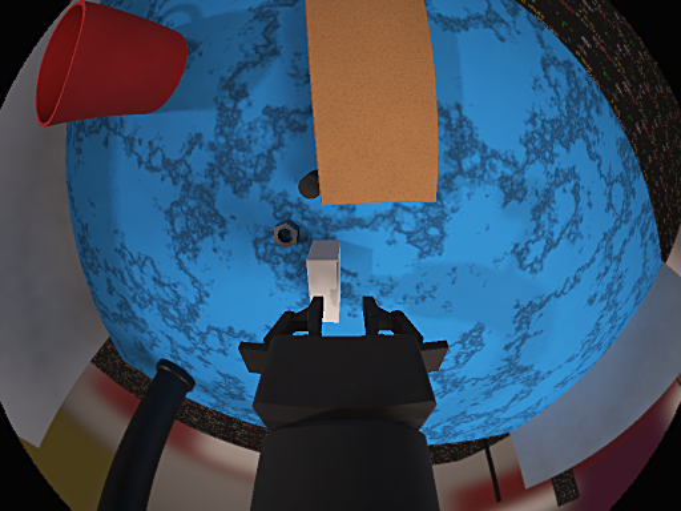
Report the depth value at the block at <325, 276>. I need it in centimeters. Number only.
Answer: 17
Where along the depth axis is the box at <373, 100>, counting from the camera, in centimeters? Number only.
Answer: 10
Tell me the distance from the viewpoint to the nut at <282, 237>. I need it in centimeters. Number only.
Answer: 19
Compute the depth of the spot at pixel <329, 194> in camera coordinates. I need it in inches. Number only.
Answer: 5
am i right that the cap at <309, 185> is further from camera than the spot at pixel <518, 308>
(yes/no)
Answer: No
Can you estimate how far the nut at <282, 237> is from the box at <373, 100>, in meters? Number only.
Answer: 0.13
